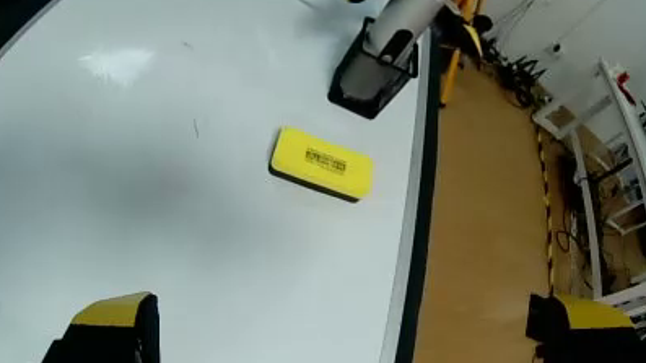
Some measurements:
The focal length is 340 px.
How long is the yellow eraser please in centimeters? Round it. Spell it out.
eleven centimetres
